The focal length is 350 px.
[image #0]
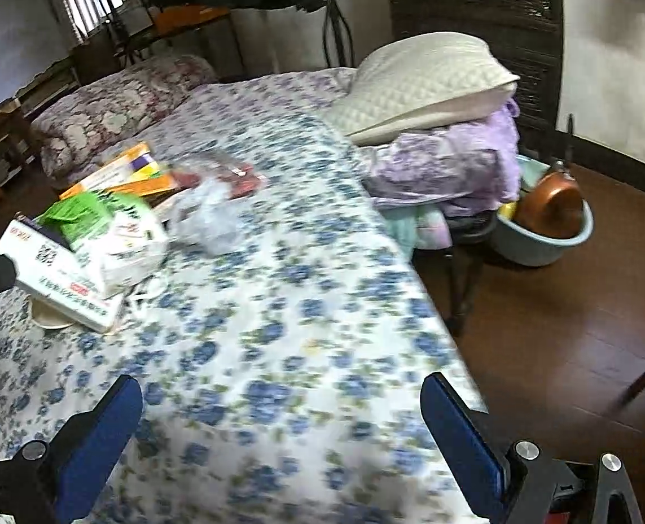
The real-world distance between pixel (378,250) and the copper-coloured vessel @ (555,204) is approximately 0.725 m.
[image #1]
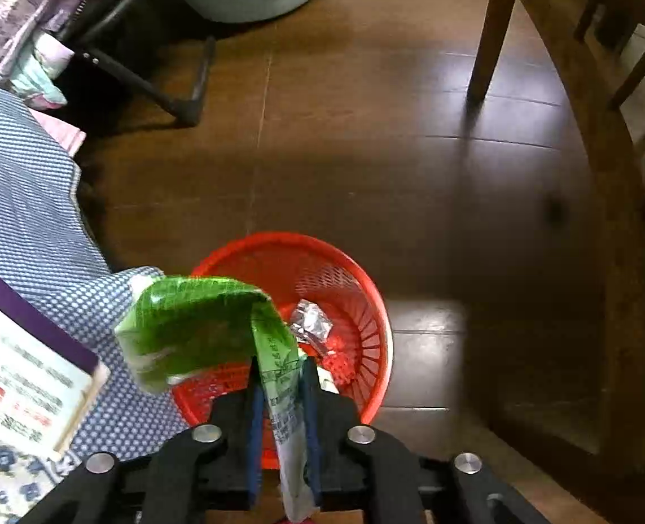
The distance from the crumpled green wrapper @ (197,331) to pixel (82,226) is 0.409 m.
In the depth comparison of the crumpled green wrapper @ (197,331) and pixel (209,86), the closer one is the crumpled green wrapper @ (197,331).
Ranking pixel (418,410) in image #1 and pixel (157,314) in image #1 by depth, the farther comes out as pixel (418,410) in image #1.
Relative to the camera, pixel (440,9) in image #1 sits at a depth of 0.581 m.
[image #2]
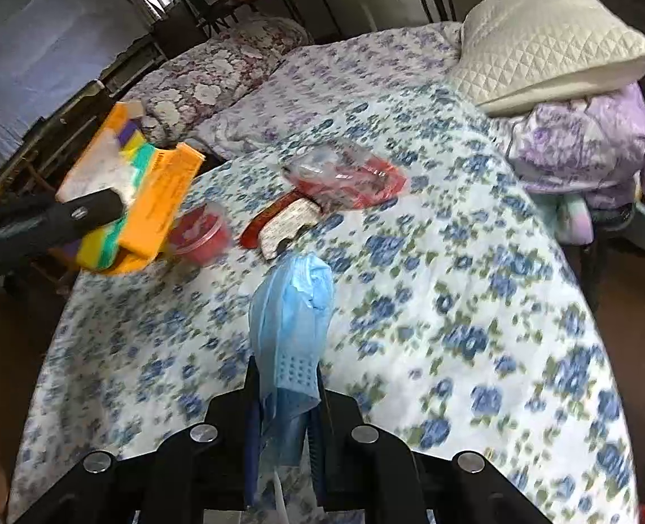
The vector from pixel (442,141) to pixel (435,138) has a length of 0.008 m.
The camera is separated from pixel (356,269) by 0.211 m.
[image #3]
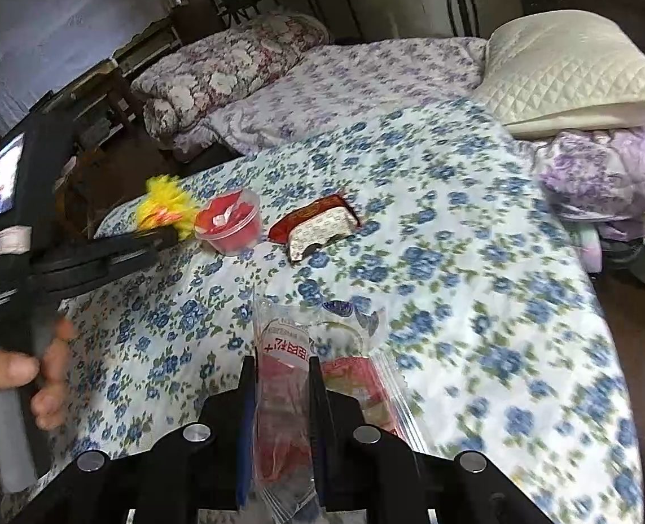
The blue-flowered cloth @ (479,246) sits 0.198 m from the camera.
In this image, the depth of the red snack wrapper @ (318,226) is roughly 0.227 m.
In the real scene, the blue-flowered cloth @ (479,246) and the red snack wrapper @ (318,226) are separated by 0.104 m, point to point.
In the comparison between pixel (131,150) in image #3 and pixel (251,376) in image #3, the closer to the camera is pixel (251,376) in image #3.
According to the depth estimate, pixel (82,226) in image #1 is 0.389 m from the camera.
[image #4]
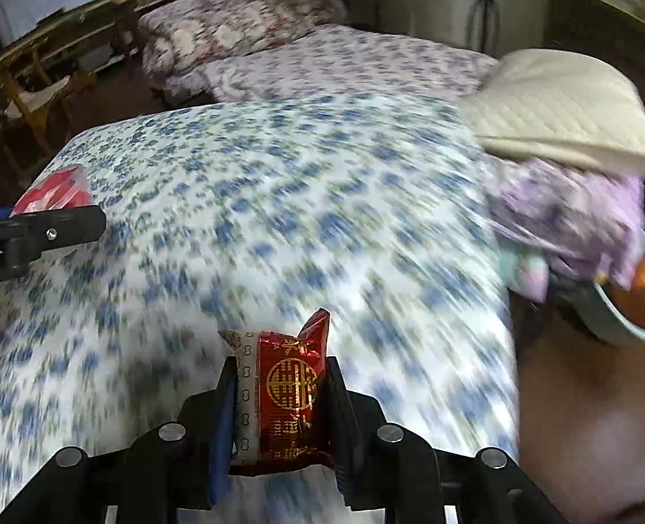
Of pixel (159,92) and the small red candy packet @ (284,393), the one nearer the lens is the small red candy packet @ (284,393).
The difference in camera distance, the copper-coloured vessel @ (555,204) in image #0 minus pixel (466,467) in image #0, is 0.626 m.
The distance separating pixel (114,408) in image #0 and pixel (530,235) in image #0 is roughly 0.838 m.
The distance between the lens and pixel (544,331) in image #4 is 0.685 m.
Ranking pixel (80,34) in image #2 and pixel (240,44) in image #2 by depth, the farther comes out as pixel (80,34) in image #2.
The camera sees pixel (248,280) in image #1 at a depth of 0.367 m.
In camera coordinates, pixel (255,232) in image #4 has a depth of 0.222 m.
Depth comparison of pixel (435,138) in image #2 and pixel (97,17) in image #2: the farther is pixel (97,17) in image #2.
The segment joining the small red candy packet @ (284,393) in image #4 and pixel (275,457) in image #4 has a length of 0.020 m.
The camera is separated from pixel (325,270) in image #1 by 0.339 m.
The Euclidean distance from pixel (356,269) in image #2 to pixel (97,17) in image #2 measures 3.498 m.
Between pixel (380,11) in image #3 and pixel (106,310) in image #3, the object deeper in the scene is pixel (380,11) in image #3.
